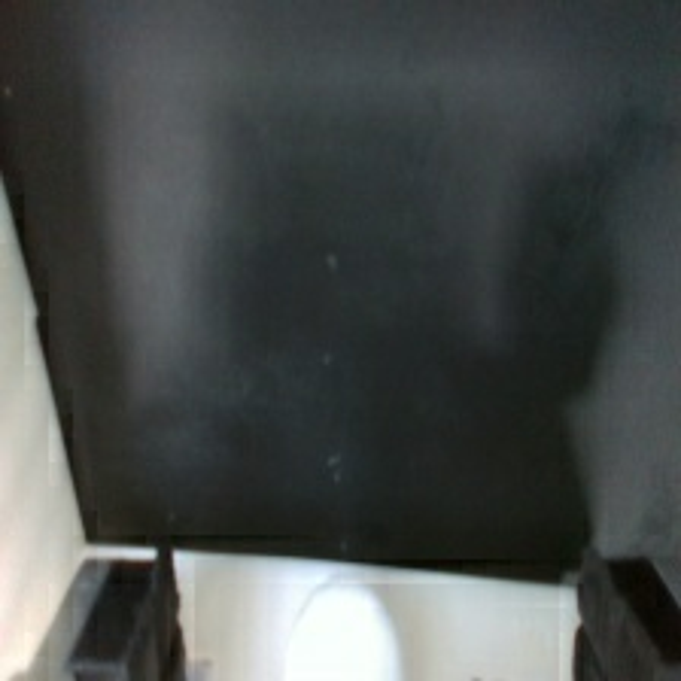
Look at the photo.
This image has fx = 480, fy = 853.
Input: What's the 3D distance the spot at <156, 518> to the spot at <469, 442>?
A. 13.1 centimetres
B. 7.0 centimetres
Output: B
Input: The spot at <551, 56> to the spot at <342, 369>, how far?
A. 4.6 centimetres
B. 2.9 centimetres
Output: A
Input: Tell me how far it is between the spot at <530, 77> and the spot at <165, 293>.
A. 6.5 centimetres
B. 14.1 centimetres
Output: A
